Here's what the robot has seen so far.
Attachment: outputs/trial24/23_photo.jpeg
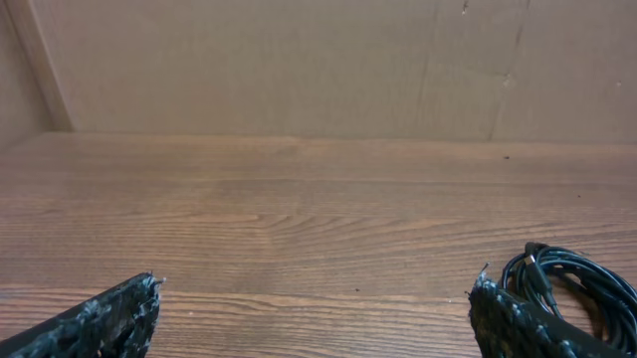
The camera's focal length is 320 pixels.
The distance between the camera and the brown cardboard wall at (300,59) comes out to 55.7 centimeters.
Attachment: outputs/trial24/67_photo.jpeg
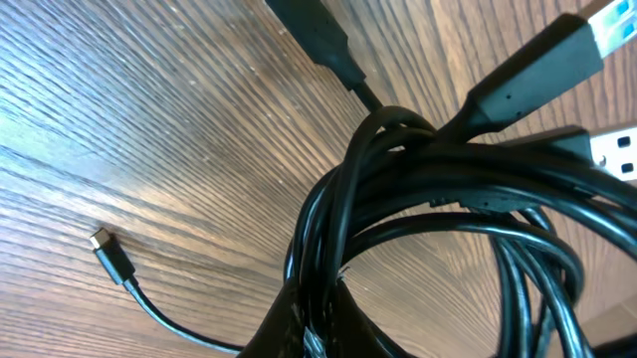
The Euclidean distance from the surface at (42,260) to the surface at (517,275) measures 21.7 centimeters.
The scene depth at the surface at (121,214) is 16.3 centimeters.
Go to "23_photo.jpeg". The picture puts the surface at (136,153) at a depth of 55.7 centimeters.
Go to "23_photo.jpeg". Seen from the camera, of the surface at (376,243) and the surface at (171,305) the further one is the surface at (376,243).
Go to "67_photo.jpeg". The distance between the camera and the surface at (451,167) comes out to 8.7 centimeters.
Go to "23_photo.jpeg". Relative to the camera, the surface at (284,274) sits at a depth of 32.1 centimeters.
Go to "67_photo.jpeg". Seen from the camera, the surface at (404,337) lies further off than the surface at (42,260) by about 22.7 centimeters.
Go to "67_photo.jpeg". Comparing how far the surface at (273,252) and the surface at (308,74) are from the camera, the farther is the surface at (273,252).
